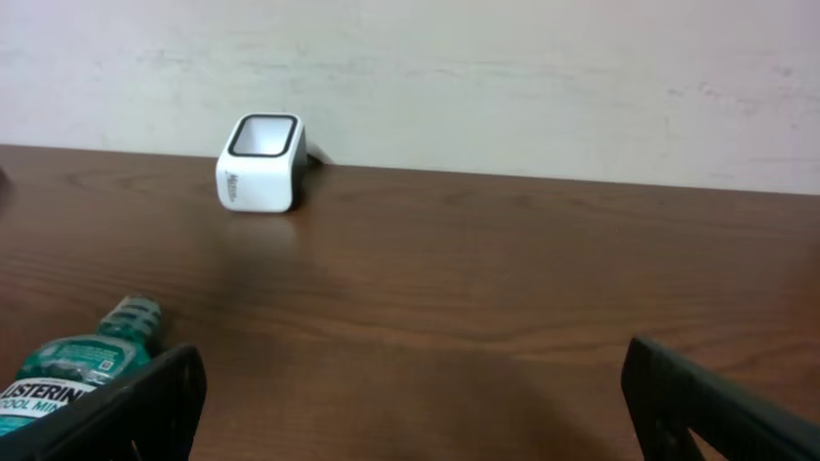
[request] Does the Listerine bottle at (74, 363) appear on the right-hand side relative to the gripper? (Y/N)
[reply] N
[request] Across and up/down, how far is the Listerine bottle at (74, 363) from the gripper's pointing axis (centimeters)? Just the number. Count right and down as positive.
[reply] (-19.5, 10.1)
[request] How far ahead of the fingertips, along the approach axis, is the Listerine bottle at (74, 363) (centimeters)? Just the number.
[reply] 11.4
